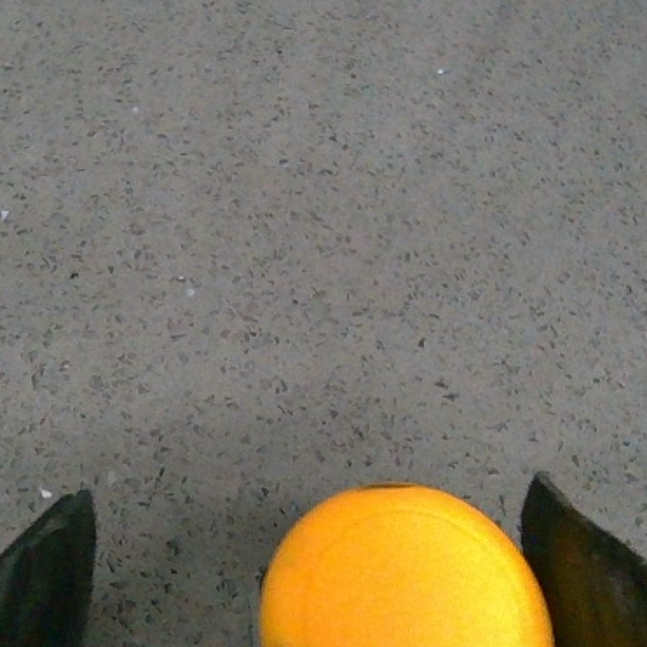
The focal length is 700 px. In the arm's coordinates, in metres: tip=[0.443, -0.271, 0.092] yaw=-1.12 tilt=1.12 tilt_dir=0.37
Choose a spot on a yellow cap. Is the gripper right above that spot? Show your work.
Yellow cap: pixel (408, 639)
Going straight down, the gripper lands at: (218, 616)
Error right in the picture ~ 0.010 m
Error up in the picture ~ -0.021 m
Picture right, in the arm's axes = (cos(yaw), sin(yaw)) = (cos(-1.12), sin(-1.12)) = (0.436, -0.900)
Picture up, in the arm's axes = (-sin(yaw), cos(yaw)) = (0.900, 0.436)
Move = error right * picture right + error up * picture up = 0.010 * (0.436, -0.900) + (-0.021) * (0.900, 0.436) = (-0.015, -0.018) m
Goal = tip + move = (0.443, -0.271) + (-0.015, -0.018) = (0.428, -0.289) m
Length of the move = sqrt((-0.015)**2 + (-0.018)**2) = 0.023 m
Lined up (within 0.02 m)? 0.023 >= 0.02, so no
